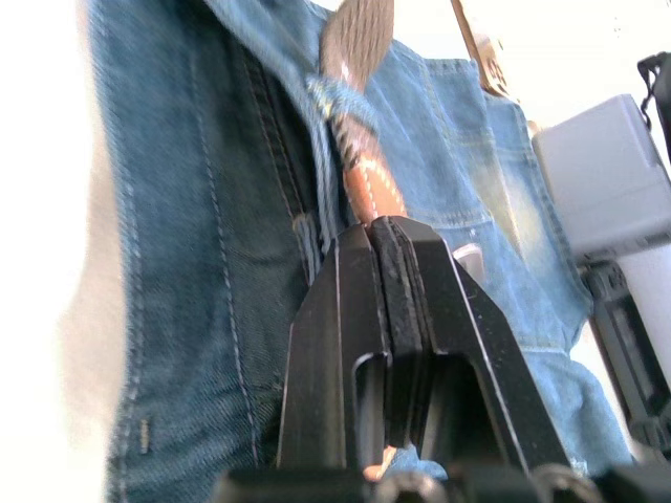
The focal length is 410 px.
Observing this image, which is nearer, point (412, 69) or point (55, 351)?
point (55, 351)

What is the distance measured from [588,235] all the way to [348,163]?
35.7 centimetres

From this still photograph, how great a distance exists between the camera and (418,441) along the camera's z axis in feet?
0.217

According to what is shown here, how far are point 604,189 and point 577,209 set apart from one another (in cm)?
2.8

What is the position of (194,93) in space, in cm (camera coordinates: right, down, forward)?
(-4.9, -5.4, 14.3)

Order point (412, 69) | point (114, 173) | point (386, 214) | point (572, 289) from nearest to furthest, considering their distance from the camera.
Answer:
point (386, 214), point (114, 173), point (412, 69), point (572, 289)

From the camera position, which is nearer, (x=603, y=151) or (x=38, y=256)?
(x=38, y=256)

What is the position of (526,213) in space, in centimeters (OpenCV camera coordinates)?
(16.5, -3.0, 35.4)

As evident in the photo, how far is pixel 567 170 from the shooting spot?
0.402 m

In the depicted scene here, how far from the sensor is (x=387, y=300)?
63mm

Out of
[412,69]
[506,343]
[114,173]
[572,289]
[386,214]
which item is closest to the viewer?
[506,343]

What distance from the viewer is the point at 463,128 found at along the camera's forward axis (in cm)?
30.5

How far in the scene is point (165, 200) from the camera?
12.2cm

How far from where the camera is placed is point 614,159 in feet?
1.237

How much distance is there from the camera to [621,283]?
37.4cm

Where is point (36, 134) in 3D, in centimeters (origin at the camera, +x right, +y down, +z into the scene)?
(-7.9, -3.0, 10.9)

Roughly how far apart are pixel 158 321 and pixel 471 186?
220 millimetres

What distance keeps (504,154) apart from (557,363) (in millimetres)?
190

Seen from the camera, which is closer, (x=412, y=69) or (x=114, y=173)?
(x=114, y=173)

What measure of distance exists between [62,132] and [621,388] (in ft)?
1.429

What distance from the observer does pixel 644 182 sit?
357 millimetres

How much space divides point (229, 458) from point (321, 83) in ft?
0.329

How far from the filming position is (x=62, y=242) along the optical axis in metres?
0.104
